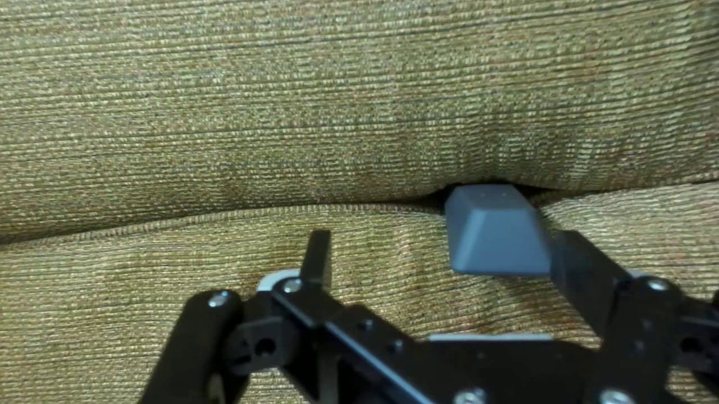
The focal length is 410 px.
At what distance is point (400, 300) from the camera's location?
218 mm

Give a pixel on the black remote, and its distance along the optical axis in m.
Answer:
(499, 230), 0.165 m

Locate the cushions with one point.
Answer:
[281, 101]

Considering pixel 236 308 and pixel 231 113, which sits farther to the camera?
pixel 231 113

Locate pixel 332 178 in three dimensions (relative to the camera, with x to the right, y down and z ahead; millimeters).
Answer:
(-17, -14, 235)

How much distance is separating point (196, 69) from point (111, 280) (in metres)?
0.128

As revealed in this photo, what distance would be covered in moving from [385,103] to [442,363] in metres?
0.155

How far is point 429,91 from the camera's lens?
20.5 cm

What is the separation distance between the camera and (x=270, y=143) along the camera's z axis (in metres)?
0.225

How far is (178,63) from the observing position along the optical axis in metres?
0.212

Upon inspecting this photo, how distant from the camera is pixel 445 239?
0.752ft

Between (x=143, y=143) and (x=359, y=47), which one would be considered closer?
(x=359, y=47)

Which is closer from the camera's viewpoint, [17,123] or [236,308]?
[236,308]

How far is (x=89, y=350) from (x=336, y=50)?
22.0 centimetres

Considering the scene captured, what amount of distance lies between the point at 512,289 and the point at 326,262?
0.125 m

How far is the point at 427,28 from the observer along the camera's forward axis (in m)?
0.195

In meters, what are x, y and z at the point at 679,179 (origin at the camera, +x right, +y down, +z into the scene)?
(0.175, -0.013, 0.228)

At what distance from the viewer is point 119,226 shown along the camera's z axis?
0.257 metres

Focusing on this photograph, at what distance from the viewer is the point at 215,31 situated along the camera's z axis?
20.6cm
